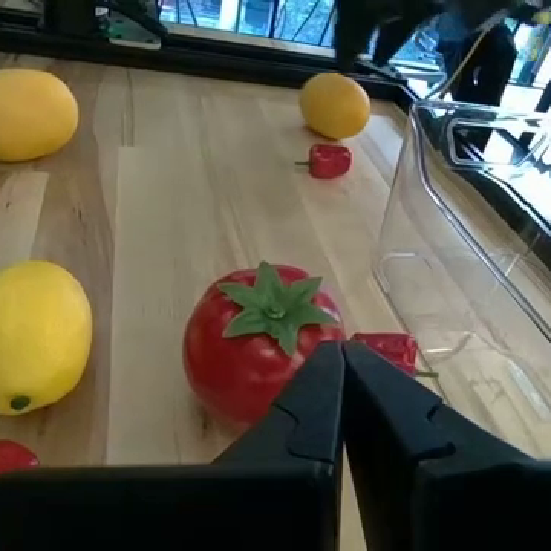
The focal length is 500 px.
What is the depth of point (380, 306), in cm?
30.9
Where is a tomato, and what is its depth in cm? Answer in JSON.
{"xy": [267, 314], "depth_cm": 19.3}
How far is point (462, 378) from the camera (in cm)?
27.7
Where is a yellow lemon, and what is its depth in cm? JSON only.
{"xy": [22, 331], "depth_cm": 18.6}
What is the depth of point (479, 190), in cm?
46.7
